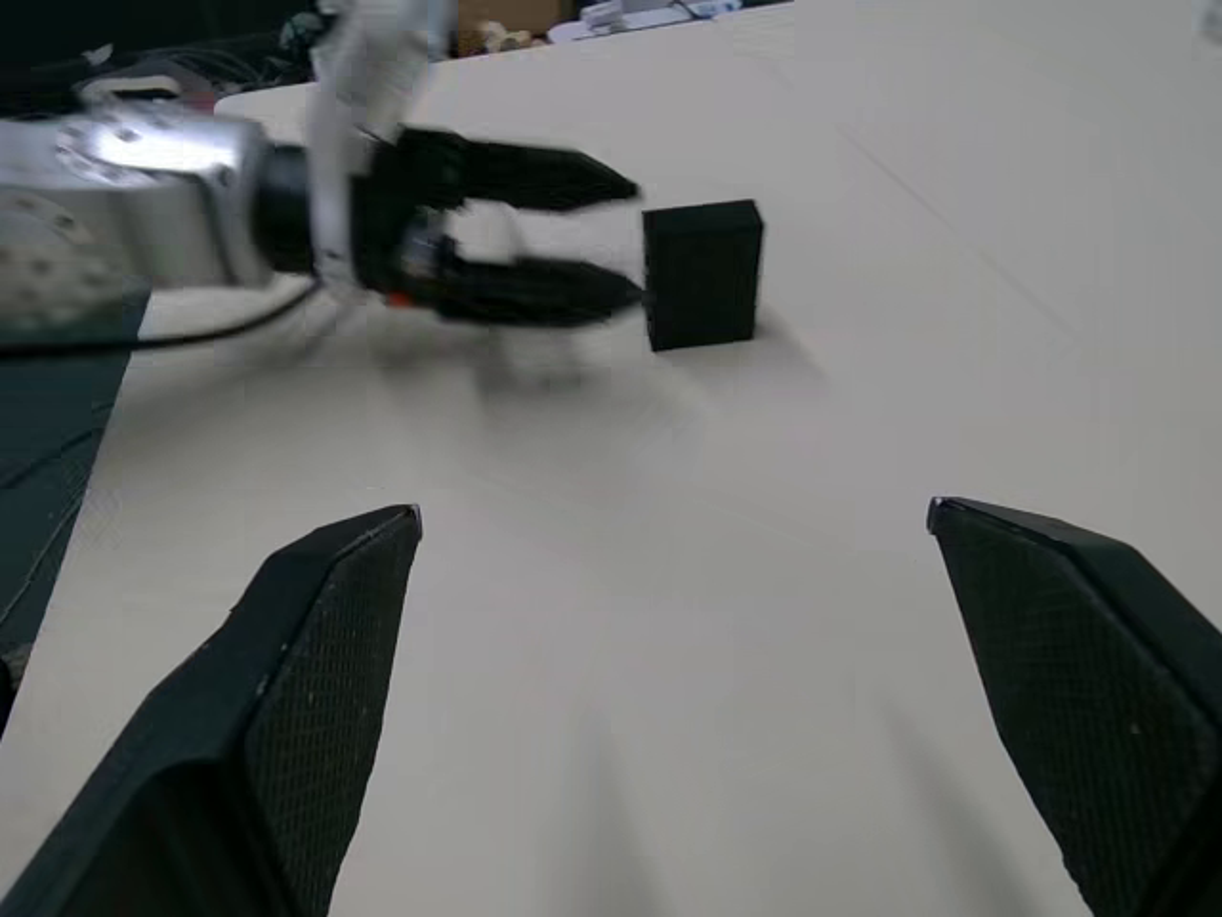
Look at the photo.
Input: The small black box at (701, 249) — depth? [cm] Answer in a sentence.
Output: As far as I can tell, the small black box at (701, 249) is 27.2 cm from the camera.
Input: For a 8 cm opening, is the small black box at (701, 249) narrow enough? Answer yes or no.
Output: Yes.
